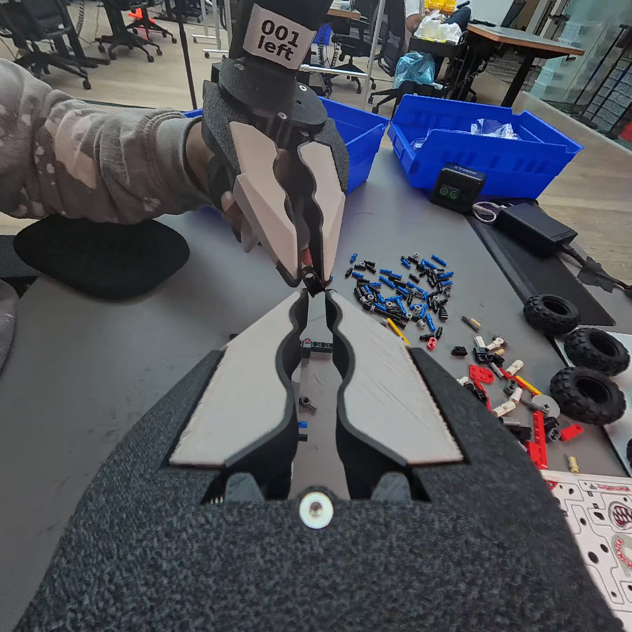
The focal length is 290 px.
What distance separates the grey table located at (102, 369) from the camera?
About 26.2 cm.
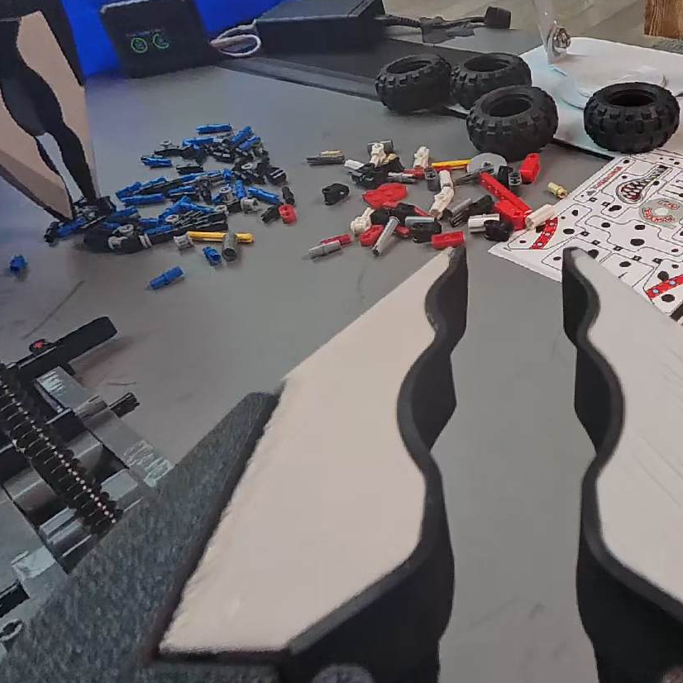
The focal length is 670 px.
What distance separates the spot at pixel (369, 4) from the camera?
About 61.6 cm.
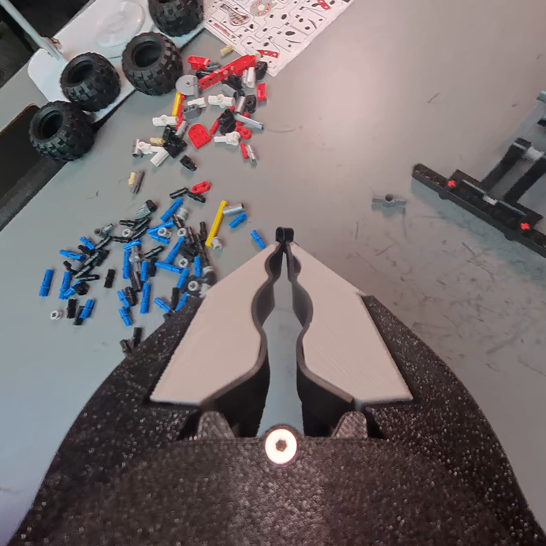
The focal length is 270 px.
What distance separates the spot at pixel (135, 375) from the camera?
About 7.1 cm.
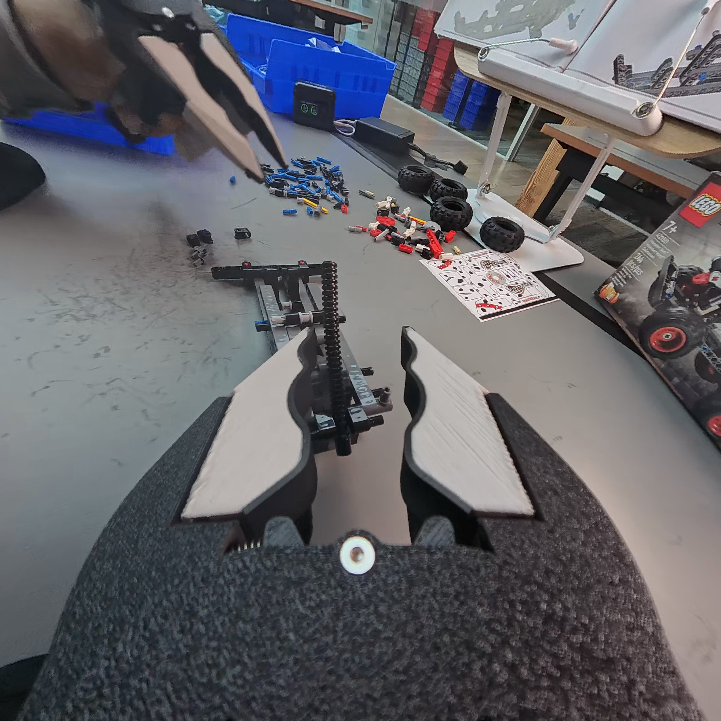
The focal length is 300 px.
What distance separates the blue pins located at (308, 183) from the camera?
About 41.4 cm.
